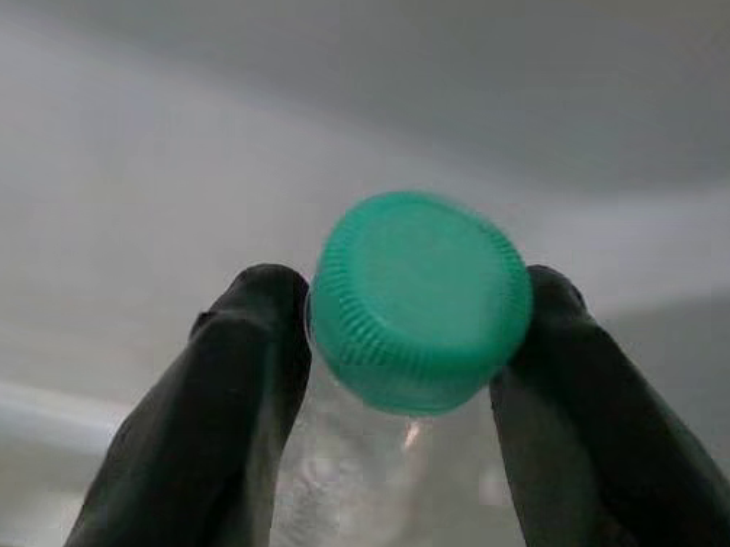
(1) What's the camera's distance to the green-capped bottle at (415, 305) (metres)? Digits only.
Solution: 0.078
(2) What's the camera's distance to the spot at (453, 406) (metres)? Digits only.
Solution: 0.083
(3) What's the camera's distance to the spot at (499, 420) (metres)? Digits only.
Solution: 0.087
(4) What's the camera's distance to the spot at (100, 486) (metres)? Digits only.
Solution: 0.062
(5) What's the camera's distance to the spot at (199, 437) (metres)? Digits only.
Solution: 0.060
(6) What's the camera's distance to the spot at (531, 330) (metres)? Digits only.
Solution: 0.081
